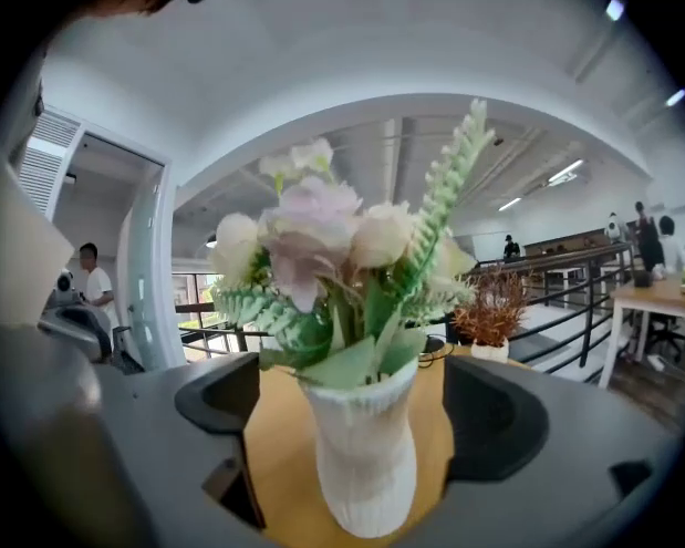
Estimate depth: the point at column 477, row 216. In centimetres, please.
445.3

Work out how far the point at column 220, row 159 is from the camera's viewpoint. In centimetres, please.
98.1

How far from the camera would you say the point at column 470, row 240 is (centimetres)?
465.0

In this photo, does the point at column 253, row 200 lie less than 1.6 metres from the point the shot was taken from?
no

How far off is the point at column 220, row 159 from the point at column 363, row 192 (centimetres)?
384.5

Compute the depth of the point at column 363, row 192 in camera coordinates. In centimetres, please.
424.8

